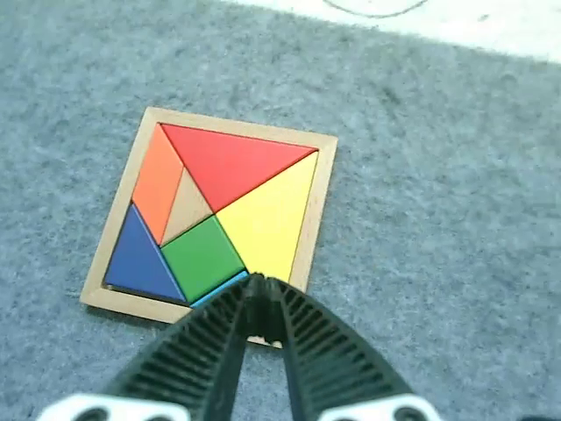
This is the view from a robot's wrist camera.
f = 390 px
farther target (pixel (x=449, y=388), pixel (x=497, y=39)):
pixel (x=497, y=39)
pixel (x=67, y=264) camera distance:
23 cm
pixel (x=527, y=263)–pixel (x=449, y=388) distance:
8 cm
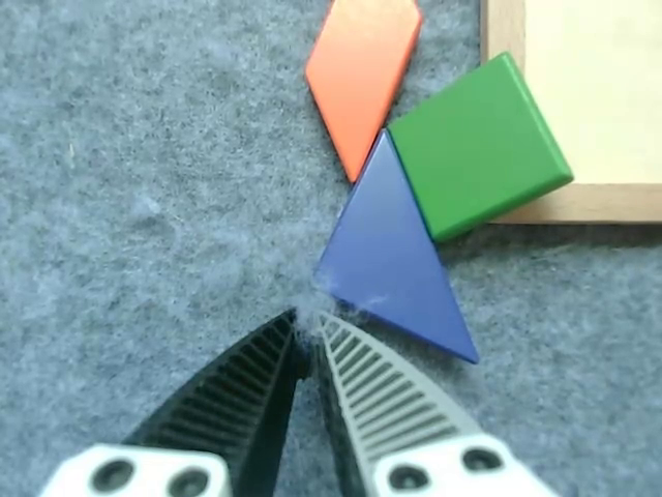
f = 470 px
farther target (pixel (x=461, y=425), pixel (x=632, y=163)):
pixel (x=632, y=163)
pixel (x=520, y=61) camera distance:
12 cm
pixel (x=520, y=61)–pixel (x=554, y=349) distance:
8 cm
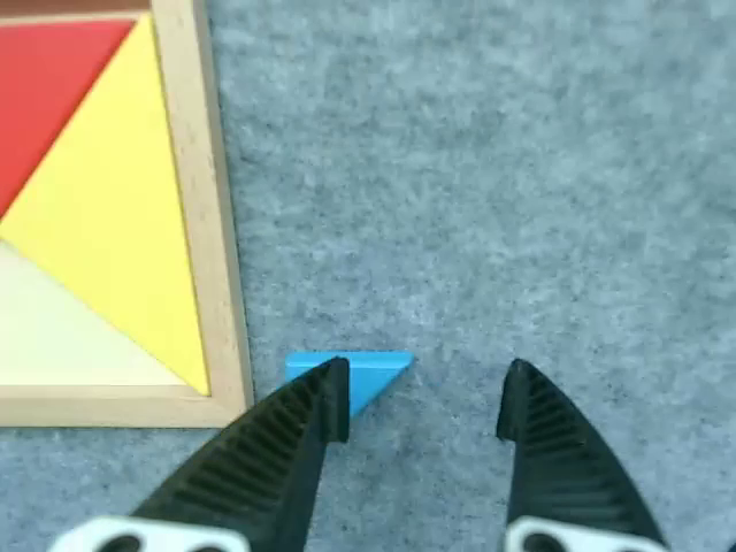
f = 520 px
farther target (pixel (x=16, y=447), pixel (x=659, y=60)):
pixel (x=16, y=447)
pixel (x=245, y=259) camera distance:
14 cm
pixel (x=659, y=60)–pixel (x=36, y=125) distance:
14 cm
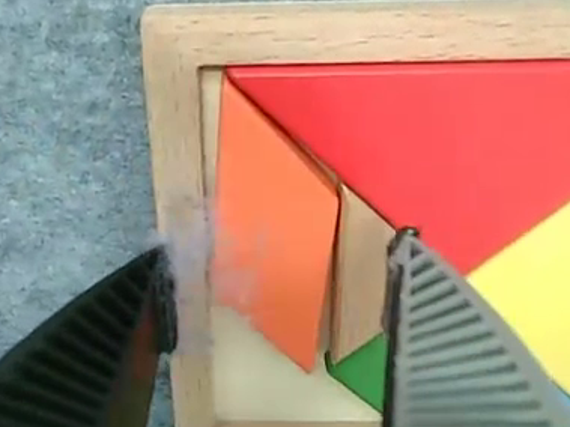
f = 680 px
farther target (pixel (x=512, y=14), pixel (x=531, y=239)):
pixel (x=531, y=239)
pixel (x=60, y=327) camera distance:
10 cm
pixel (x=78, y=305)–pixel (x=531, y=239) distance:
9 cm
